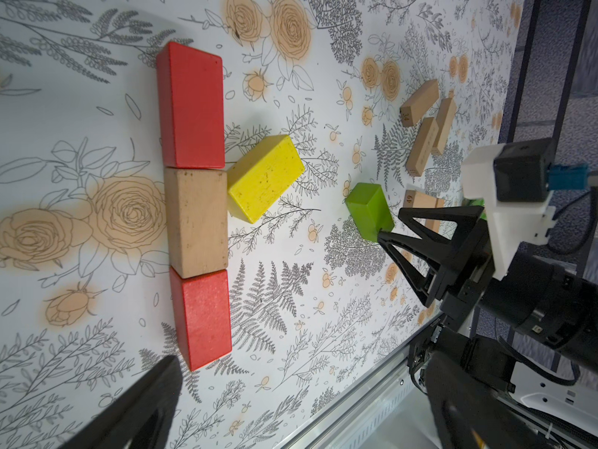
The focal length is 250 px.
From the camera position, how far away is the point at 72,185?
0.13m

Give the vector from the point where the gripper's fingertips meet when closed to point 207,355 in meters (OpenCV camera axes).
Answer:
(-0.061, 0.031, 0.072)

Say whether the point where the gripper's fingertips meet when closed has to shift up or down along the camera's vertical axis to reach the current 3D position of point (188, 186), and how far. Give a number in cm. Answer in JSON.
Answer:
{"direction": "up", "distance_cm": 7.0}

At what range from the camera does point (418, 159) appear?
0.34 meters

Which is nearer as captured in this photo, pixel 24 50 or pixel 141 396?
pixel 141 396

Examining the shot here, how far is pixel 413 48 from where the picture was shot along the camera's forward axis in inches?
12.10

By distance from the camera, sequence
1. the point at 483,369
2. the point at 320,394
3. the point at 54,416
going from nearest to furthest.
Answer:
the point at 54,416 → the point at 320,394 → the point at 483,369

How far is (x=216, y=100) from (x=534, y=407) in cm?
55.3

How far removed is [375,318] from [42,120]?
1.246ft

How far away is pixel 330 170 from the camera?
0.831 feet

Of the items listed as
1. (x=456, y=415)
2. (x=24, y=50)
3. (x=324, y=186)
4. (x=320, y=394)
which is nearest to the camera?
(x=456, y=415)

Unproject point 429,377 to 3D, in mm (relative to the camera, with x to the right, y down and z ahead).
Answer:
(46, 50, 88)

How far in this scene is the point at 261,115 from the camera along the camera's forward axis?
0.637ft

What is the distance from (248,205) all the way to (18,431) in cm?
16.7

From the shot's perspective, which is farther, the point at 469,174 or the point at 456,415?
the point at 469,174

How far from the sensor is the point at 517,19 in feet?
1.74

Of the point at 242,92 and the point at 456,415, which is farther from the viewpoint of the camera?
the point at 242,92

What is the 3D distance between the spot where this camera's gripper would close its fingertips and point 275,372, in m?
0.18

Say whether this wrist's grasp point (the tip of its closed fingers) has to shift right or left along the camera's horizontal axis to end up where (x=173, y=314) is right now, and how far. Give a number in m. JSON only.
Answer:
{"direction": "left", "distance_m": 0.089}

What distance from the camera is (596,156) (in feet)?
1.76

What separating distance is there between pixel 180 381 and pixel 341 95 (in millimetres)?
243

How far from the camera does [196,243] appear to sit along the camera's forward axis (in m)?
0.15

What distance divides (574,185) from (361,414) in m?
0.38

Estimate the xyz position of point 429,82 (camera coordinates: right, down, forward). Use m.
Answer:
(0.172, -0.176, 0.331)

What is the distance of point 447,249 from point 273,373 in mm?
202

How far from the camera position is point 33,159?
12.1 centimetres

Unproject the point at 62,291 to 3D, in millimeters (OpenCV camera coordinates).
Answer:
(-128, 34, 137)
